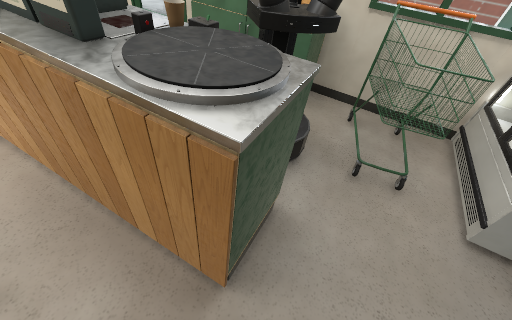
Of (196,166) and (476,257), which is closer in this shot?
(196,166)

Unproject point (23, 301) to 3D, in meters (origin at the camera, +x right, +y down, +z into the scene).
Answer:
(-0.987, 0.601, 0.991)

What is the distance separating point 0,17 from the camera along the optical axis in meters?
0.87

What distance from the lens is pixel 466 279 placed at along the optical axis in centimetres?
129.8

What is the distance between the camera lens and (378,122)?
2.42 m

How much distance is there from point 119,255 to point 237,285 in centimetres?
61.0

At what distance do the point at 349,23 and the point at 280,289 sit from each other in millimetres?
2324

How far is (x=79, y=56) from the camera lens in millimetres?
719

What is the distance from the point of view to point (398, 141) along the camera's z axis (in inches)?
86.87

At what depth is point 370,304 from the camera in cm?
114.6

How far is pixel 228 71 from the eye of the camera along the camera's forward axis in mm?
674

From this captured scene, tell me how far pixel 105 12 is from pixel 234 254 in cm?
123.2

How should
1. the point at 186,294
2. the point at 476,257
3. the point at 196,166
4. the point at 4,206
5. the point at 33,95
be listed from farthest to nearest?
the point at 476,257
the point at 4,206
the point at 186,294
the point at 33,95
the point at 196,166

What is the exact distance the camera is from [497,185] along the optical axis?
1.42m

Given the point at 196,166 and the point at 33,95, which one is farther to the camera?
the point at 33,95

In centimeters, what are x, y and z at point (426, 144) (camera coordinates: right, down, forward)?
(162.6, -14.8, 222.6)

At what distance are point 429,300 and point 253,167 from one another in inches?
48.59

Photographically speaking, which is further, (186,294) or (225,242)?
(186,294)

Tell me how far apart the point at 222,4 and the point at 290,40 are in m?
1.11

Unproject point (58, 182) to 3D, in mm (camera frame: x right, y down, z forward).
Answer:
(-1215, 138, 1436)

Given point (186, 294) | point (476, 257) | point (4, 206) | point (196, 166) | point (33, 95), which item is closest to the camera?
point (196, 166)

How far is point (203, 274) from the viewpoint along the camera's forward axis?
1.15 metres

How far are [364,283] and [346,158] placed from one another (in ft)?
3.25
